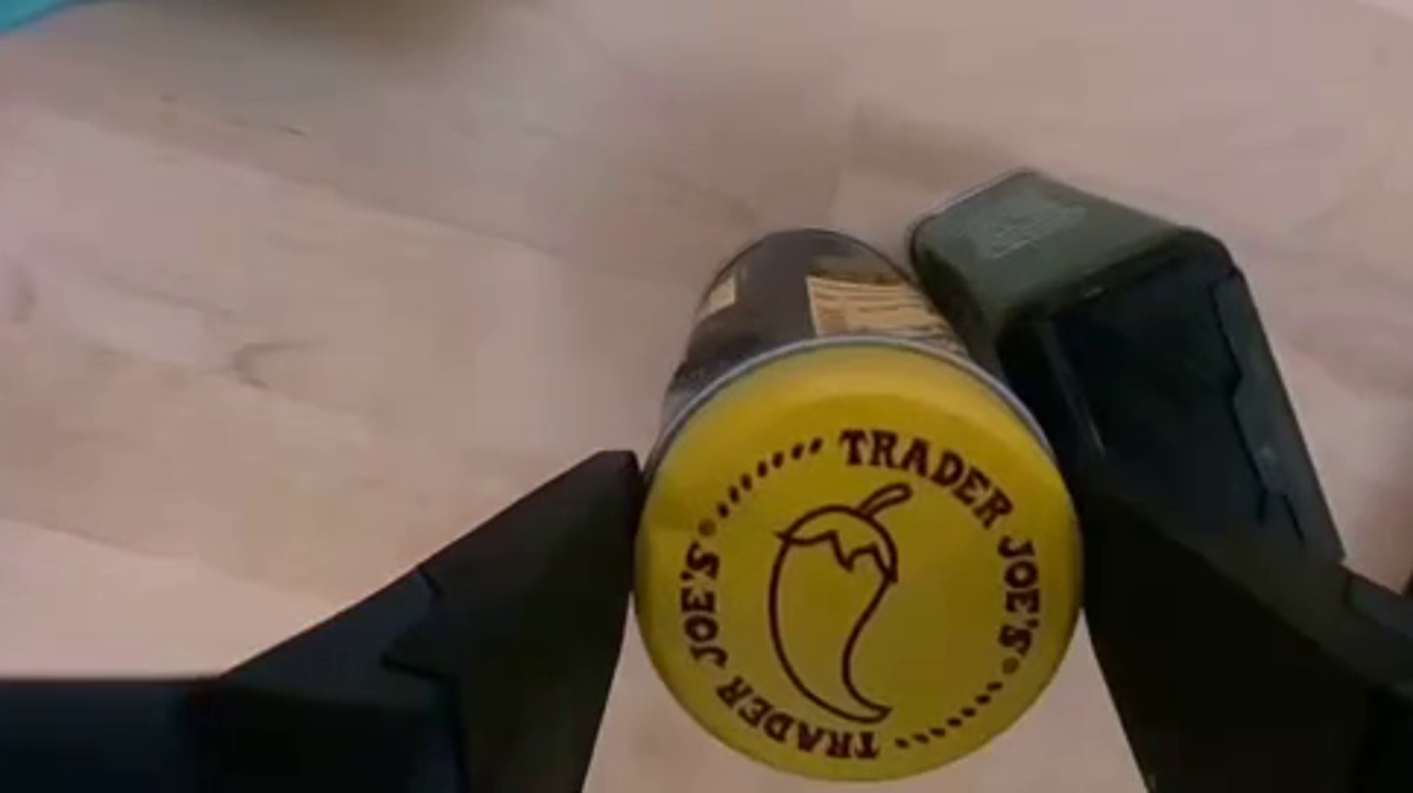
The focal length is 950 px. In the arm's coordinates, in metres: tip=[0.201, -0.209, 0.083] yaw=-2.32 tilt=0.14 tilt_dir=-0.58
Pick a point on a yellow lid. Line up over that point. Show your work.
Yellow lid: at (858, 557)
Spot straight below the gripper: (856, 484)
Gap right in the image ≈ 0.000 m
Gap up in the image ≈ -0.001 m
Image right, in the arm's axes = (cos(yaw), sin(yaw)) = (cos(-2.32), sin(-2.32)) = (-0.681, -0.732)
Image up, in the arm's axes = (-sin(yaw), cos(yaw)) = (0.732, -0.681)
Move = gap right × image right + gap up × image up = 0.000 × (-0.681, -0.732) + (-0.001) × (0.732, -0.681) = (-0.001, 0.001) m
Goal = tip + move = (0.201, -0.209) + (-0.001, 0.001) = (0.200, -0.208) m
Length of the move = √((-0.001)² + 0.001²) = 0.001 m
Lined up already (within 0.02 m)? 0.001 < 0.02, so yes
